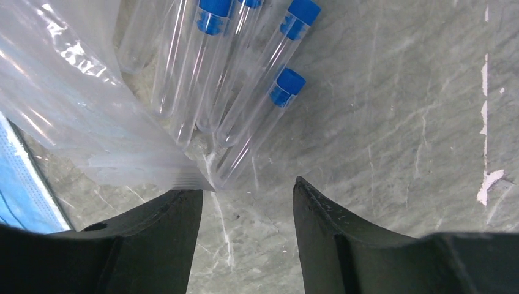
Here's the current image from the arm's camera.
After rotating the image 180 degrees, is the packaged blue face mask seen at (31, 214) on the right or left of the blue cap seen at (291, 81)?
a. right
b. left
a.
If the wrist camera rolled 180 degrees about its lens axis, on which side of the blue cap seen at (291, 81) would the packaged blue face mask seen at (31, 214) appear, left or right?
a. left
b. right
b.
